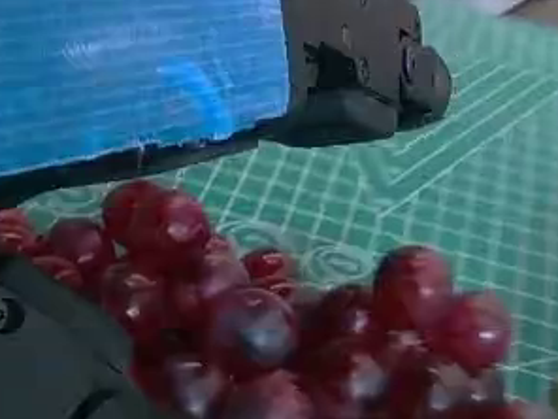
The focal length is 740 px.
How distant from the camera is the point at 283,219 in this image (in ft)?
0.84

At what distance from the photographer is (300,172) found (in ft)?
0.90

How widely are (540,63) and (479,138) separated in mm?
77

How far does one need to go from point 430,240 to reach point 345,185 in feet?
0.12

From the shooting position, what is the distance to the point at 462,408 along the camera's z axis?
16.1 cm

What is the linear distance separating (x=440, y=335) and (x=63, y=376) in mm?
108

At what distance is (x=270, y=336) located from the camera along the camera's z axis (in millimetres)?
161

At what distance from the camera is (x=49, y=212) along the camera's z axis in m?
0.25

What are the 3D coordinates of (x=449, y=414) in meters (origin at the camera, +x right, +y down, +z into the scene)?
(0.038, 0.045, 0.160)

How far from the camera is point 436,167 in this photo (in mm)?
287

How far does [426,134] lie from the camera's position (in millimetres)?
301

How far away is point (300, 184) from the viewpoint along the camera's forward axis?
27.0 centimetres

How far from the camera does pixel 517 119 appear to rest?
0.32 meters

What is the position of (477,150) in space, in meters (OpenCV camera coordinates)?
(0.080, -0.023, 0.298)

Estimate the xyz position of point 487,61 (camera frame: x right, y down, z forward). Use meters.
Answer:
(0.097, -0.068, 0.348)
